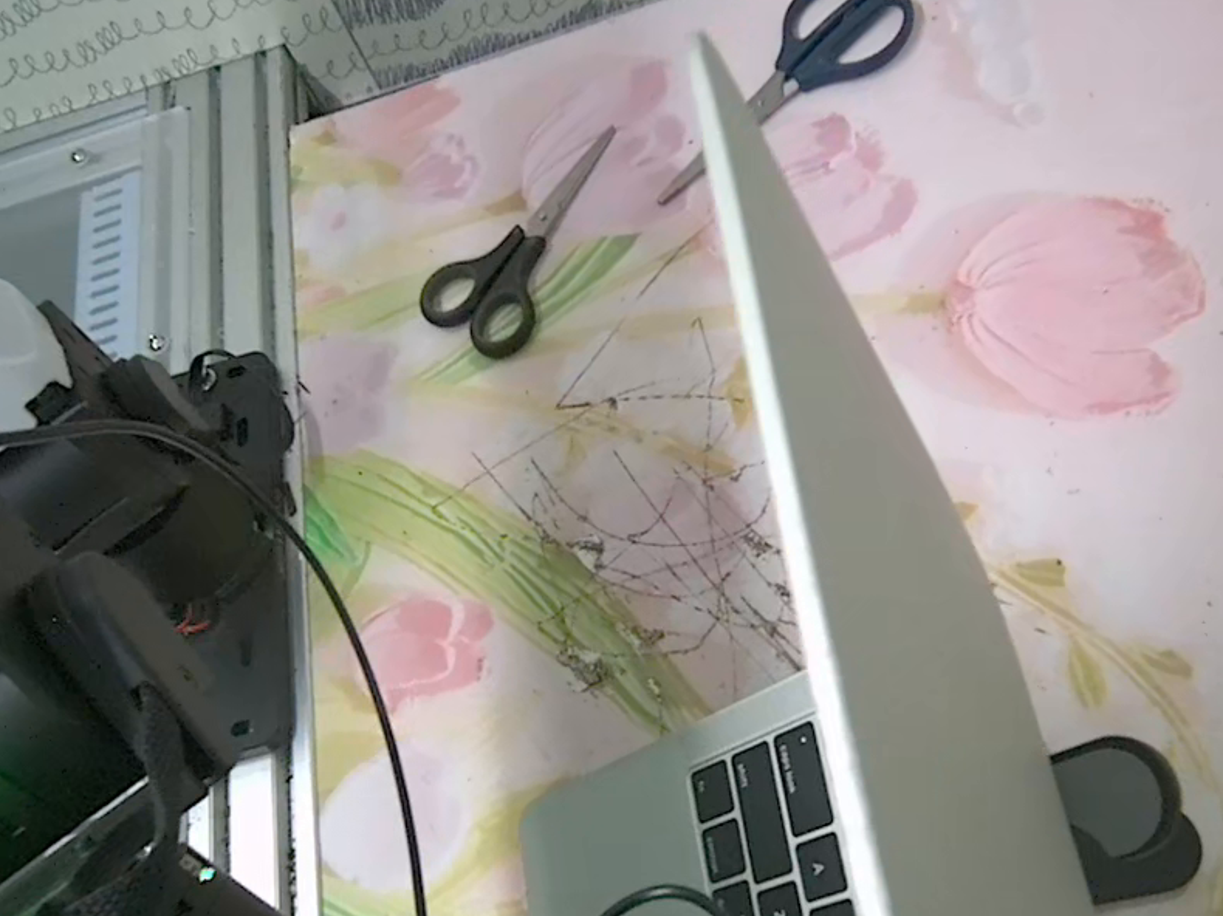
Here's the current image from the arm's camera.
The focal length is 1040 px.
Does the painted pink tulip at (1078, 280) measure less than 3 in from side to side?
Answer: no
